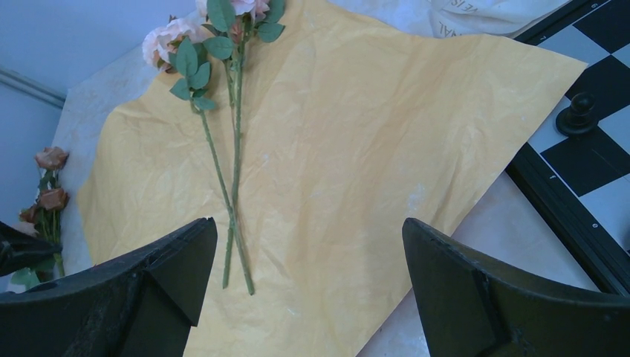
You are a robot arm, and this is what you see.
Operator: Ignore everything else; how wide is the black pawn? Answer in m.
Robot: 0.02
